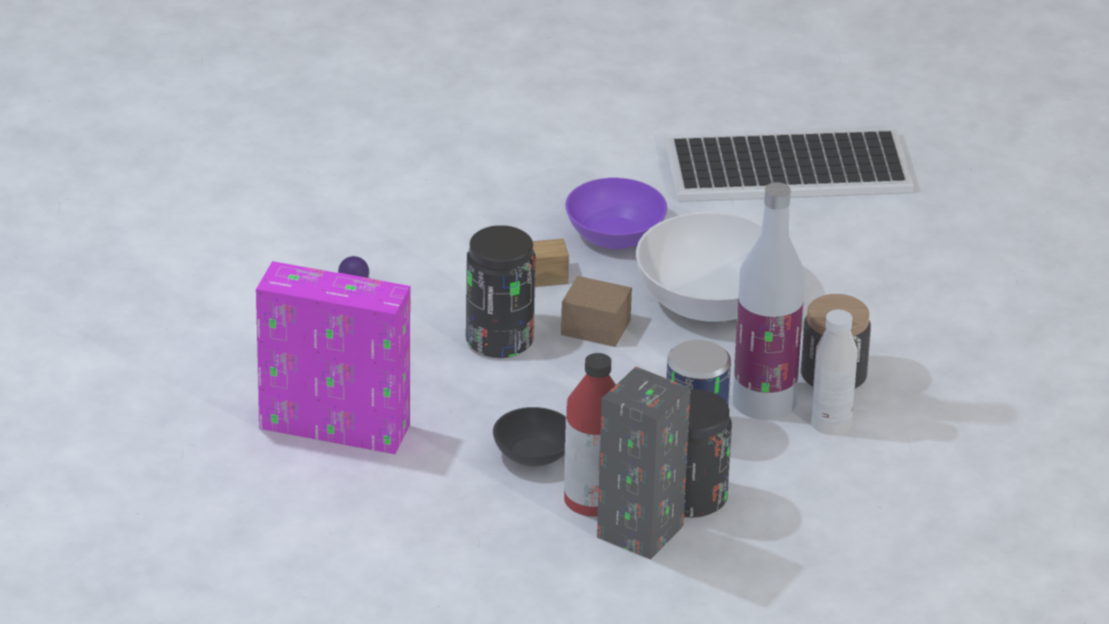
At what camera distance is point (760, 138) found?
536.3 cm

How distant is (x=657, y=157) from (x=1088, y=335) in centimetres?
63.5

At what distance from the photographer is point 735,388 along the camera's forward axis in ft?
16.109

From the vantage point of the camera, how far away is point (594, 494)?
473.1 cm

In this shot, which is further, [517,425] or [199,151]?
[199,151]

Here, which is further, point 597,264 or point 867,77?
point 867,77

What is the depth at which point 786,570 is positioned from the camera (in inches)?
184.22

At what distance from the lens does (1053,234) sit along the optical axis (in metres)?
5.231

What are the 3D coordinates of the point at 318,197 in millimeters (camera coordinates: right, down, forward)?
(-297, -144, 5262)

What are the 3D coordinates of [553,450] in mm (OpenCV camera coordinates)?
(-1, 160, 4843)

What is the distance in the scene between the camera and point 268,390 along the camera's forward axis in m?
4.832

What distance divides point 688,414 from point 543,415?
0.892 feet

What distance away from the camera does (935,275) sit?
202.84 inches

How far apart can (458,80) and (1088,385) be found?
1.001m

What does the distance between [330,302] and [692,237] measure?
23.39 inches

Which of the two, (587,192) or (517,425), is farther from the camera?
(587,192)

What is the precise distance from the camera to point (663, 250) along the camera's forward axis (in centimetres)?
512.4

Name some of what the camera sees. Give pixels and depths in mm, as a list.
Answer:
- bottle [769,317]: 4818 mm
- box [642,462]: 4618 mm
